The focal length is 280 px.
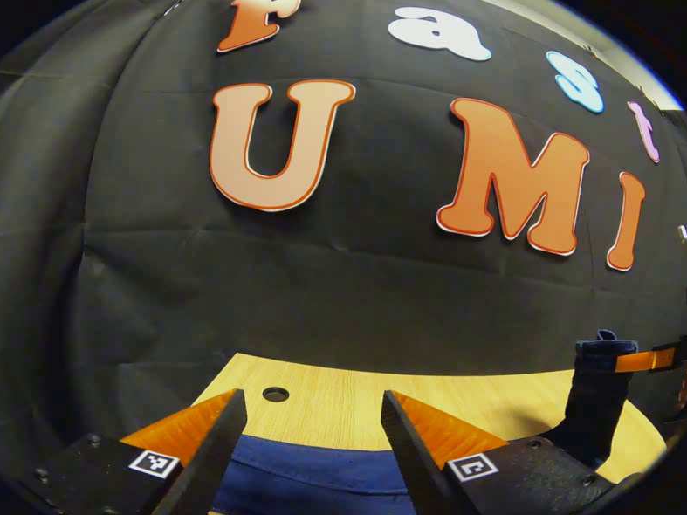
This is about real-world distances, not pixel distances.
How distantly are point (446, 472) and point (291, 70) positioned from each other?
0.629 meters

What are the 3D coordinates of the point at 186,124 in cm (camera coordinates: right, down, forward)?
(-31.8, -32.8, 45.7)

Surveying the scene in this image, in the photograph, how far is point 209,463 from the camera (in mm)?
68

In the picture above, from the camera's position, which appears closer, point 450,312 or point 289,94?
point 289,94

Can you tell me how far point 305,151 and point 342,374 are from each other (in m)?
0.517

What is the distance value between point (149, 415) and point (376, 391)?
1.735ft

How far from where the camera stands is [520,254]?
1.588 feet

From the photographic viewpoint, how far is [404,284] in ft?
1.697

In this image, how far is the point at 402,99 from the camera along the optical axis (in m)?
0.419

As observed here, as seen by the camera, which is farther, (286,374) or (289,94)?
(286,374)

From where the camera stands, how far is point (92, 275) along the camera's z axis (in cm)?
40.6

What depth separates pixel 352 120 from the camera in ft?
1.426

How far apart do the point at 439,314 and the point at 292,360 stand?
0.344 metres

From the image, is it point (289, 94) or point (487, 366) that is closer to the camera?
point (289, 94)

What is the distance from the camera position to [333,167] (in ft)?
1.504

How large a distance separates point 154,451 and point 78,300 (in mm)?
545

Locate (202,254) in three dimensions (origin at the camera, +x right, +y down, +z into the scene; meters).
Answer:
(-0.278, -0.011, 0.505)

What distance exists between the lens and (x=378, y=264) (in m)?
0.505

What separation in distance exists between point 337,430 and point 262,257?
374mm

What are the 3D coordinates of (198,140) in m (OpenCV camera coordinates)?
(-0.293, -0.286, 0.479)

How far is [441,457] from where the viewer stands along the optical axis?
0.236ft
